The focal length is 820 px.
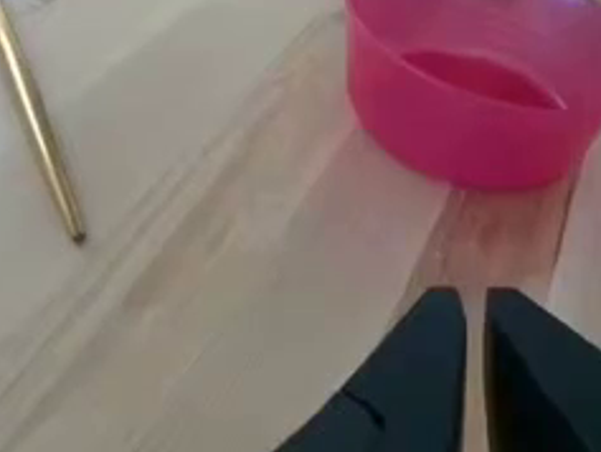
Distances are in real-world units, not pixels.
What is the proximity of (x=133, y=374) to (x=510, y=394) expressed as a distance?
15.8 centimetres

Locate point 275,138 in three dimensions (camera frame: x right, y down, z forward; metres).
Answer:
(-0.008, -0.033, 0.309)

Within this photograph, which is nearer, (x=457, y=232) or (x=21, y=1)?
(x=457, y=232)

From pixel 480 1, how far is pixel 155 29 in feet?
0.46

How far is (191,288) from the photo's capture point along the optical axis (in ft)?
0.83

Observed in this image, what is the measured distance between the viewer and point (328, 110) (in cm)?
32.8

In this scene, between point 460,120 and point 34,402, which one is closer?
point 34,402

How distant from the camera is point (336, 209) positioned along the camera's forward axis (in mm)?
286

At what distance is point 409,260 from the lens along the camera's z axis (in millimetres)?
273

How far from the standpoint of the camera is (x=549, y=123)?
277mm

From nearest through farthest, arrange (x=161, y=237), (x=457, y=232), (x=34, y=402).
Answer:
1. (x=34, y=402)
2. (x=161, y=237)
3. (x=457, y=232)

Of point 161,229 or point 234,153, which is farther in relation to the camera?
point 234,153

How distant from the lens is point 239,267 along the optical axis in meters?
0.26

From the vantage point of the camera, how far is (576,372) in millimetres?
77

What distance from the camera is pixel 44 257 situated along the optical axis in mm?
253

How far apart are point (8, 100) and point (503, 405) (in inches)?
9.98

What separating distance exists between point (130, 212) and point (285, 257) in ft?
0.17

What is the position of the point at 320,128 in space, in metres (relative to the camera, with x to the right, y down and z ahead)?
(0.009, -0.038, 0.318)

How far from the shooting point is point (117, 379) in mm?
226

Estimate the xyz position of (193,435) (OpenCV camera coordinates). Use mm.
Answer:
(-26, 53, 217)

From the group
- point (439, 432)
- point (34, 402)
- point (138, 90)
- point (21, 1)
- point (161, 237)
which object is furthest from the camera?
point (21, 1)

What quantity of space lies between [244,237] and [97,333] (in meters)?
0.06

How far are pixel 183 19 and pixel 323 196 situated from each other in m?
0.12
